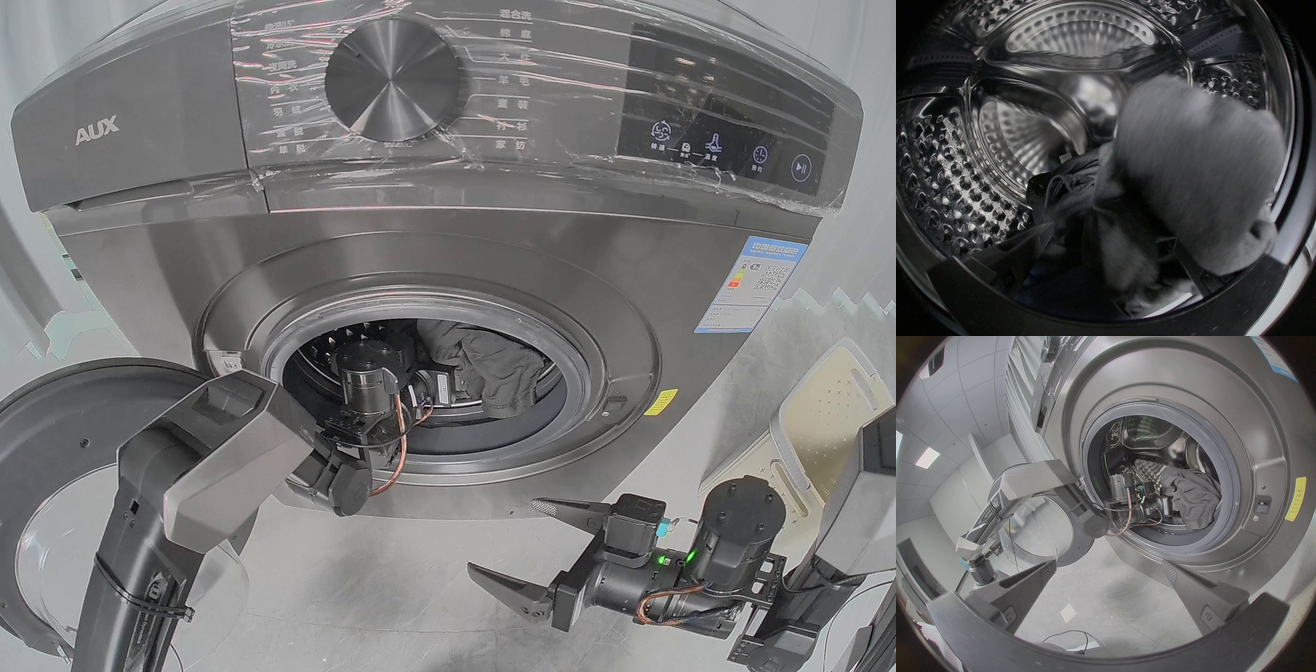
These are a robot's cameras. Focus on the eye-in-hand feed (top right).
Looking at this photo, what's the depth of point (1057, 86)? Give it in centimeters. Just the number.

13.7

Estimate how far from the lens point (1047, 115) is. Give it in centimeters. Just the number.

15.1

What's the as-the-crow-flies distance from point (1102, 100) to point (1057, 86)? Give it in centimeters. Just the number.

7.0

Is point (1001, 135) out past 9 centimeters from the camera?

Yes

